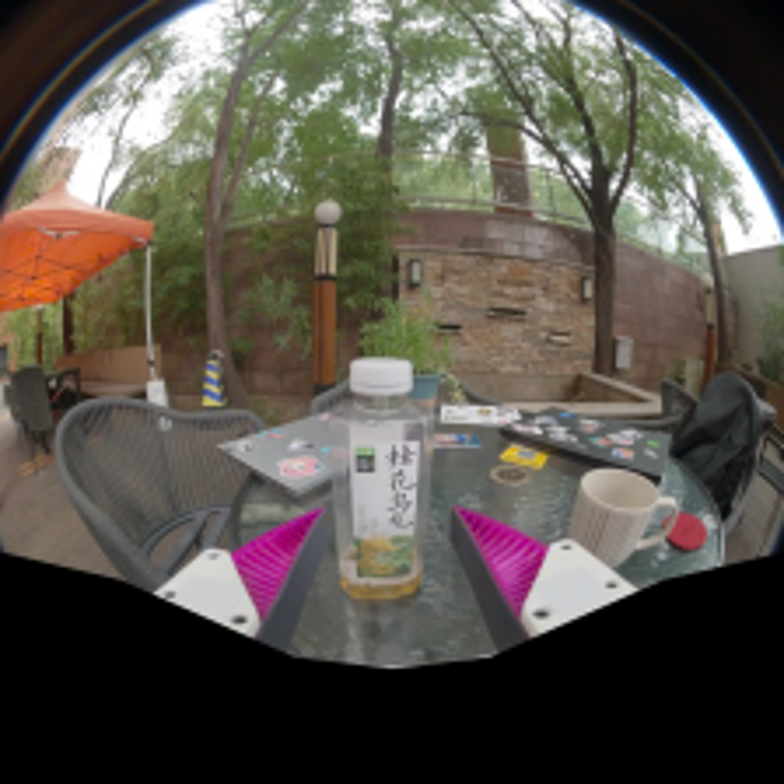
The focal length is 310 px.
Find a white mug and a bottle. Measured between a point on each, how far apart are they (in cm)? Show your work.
White mug: at (614, 509), depth ≈ 18.7 cm
Bottle: at (379, 446), depth ≈ 18.8 cm
Gap in the image plane ≈ 20.1 cm
Depth gap = 18.8 − 18.7 = 0.1 cm
Total distance = √(gap in the image plane² + depth gap²) = √(20.1² + 0.1²) = 20.1 cm
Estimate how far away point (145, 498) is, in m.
0.610
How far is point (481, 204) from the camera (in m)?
2.970
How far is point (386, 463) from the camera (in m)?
0.190
